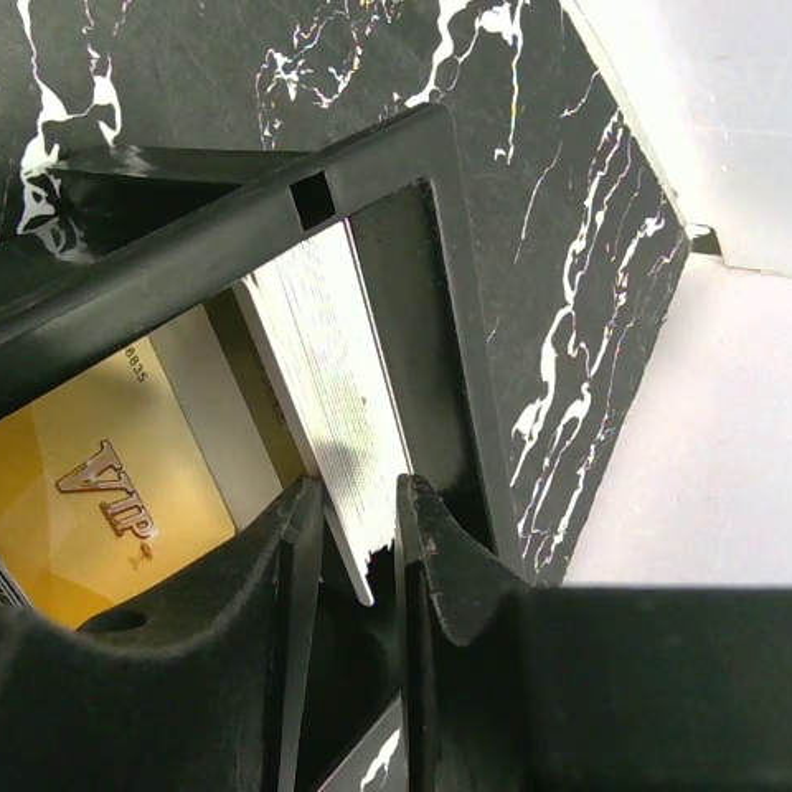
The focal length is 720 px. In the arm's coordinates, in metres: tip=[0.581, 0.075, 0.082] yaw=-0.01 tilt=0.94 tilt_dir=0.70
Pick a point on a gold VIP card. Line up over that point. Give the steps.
Gold VIP card: pixel (78, 485)
Going straight down, the gripper lands at: (335, 480)
Error right in the image ≈ -0.039 m
Error up in the image ≈ 0.000 m
Image right, in the arm's axes = (cos(yaw), sin(yaw)) = (cos(-0.01), sin(-0.01)) = (1.000, -0.010)
Image up, in the arm's axes = (-sin(yaw), cos(yaw)) = (0.010, 1.000)
Move = error right × image right + error up × image up = -0.039 × (1.000, -0.010) + 0.000 × (0.010, 1.000) = (-0.039, 0.000) m
New position = tip + move = (0.581, 0.075) + (-0.039, 0.000) = (0.542, 0.075) m
Distance to move = √((-0.039)² + 0.000²) = 0.039 m
Lined up before the move (within 0.02 m)? 0.039 ≥ 0.02, so no
